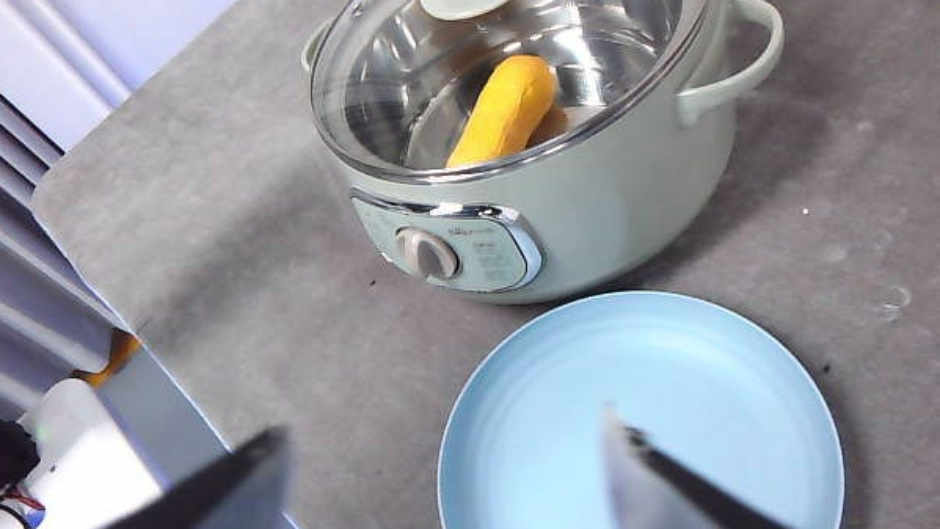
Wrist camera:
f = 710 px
Query: Work out how far left or right the plate at 548,463 is from the claw. Give it in inches. Format: JSON Use signs: + is right.
Result: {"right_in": 2.2}
Query: Work out how far left or right the yellow corn at 504,109 is from the claw. Give it in inches. Format: JSON Count right as positive.
Result: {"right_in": 1.4}
Query: From the tips of the fingers, how far forward along the approach axis is the yellow corn at 504,109, in inches? Format: JSON
Result: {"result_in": 13.6}
Query: Along the gripper's pointing direction, would the plate at 548,463 lie beyond a 20 inches advance? Format: JSON
Result: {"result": false}
